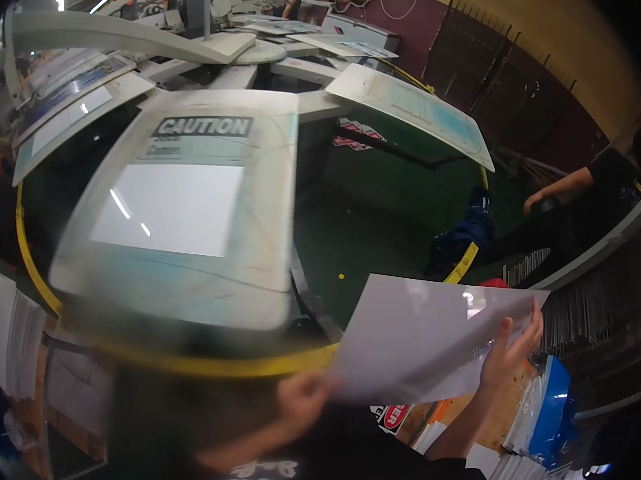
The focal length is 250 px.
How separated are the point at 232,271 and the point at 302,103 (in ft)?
2.436

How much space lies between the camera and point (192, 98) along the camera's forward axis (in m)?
0.740

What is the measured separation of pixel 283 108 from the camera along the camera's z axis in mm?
743

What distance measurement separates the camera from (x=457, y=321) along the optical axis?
0.829 ft

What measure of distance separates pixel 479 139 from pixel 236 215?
1.257 m

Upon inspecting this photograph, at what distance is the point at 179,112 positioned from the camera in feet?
2.190

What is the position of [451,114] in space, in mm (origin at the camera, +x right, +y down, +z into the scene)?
(757, -710, 1118)

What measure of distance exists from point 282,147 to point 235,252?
1.118ft

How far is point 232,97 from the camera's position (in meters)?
0.754

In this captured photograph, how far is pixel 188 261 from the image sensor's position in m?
0.402

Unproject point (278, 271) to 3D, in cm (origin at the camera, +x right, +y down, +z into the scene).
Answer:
(-7.7, 5.8, 45.0)

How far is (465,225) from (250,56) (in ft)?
4.152

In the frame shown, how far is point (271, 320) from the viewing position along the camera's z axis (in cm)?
39.8

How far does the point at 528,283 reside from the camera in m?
1.310

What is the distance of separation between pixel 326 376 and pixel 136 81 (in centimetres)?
145.4

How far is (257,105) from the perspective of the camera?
2.424 ft

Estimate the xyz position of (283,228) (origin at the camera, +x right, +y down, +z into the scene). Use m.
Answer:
(-0.077, -0.023, 0.504)
